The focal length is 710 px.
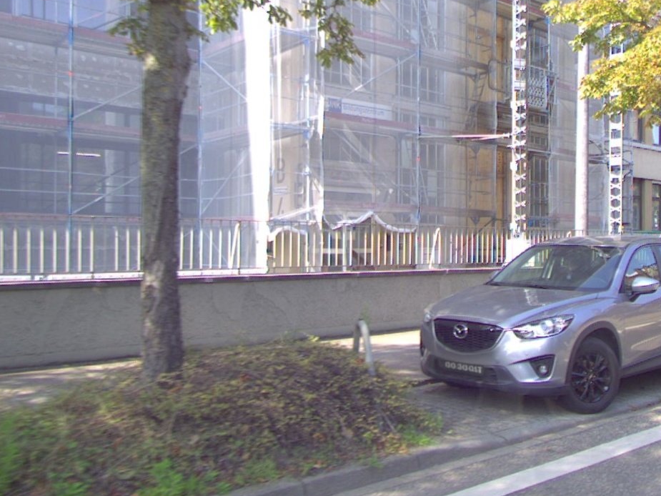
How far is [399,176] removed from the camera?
18256mm

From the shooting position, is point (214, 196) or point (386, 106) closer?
point (214, 196)

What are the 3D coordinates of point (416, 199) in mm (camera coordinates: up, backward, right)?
(1205, -17890, 2199)

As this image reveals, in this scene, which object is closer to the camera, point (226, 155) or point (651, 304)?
point (651, 304)

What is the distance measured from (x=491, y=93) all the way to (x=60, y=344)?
17047 millimetres

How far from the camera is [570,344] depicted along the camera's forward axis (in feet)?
20.3

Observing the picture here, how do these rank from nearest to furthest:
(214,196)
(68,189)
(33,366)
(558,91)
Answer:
1. (33,366)
2. (68,189)
3. (214,196)
4. (558,91)

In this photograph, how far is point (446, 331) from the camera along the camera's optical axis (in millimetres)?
6875

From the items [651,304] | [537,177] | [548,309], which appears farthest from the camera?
[537,177]

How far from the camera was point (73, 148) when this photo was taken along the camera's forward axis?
51.9 ft

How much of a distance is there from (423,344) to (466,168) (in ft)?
47.1

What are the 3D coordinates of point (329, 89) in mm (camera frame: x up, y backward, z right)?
(3833, -17847, 0)

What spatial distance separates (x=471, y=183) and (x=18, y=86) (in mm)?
12276

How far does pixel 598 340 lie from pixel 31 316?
20.0ft

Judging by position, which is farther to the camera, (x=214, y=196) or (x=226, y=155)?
(x=226, y=155)

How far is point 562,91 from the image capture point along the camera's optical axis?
21.6 metres

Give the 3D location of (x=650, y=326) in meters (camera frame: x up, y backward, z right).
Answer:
(-0.78, -7.20, 3.32)

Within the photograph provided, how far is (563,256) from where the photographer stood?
8564 millimetres

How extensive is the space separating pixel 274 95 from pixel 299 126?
211cm

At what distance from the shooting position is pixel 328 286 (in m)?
10.7

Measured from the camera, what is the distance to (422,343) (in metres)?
7.51

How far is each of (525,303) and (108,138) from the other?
39.9 feet

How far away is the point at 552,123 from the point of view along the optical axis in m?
23.6
